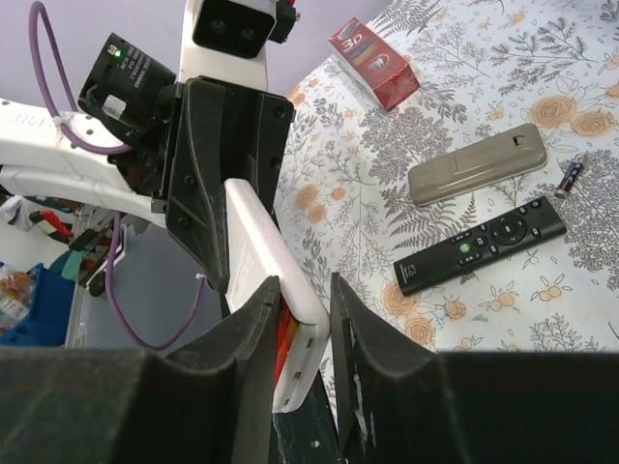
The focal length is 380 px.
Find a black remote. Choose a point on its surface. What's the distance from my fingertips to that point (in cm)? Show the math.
Where the fingertips would meet: at (306, 285), depth ≈ 14.9 cm
Black remote: at (534, 222), depth ≈ 32.5 cm
Ahead = object depth − fingertip depth = 32.5 − 14.9 = 17.6 cm
Right of the fingertips ≈ 19.5 cm
Down from the fingertips ≈ -3.1 cm
Total distance = √(ahead² + right² + down²) = √(17.6² + 19.5² + (-3.1)²) = 26.5 cm
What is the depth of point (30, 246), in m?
2.250
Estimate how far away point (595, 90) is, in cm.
35.7
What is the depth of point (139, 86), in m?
0.281
